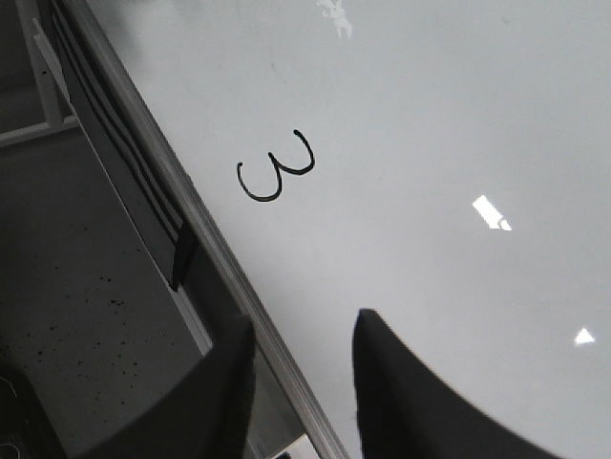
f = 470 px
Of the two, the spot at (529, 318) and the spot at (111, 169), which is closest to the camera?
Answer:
The spot at (529, 318).
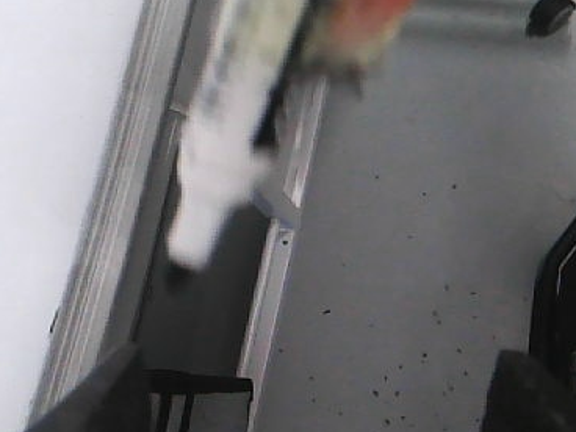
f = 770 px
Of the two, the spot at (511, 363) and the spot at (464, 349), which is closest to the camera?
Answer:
The spot at (511, 363).
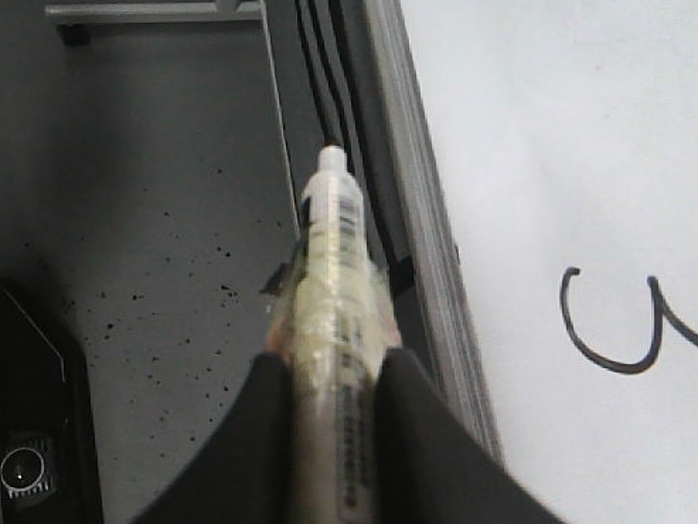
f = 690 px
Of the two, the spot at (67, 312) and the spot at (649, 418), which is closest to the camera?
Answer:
The spot at (649, 418).
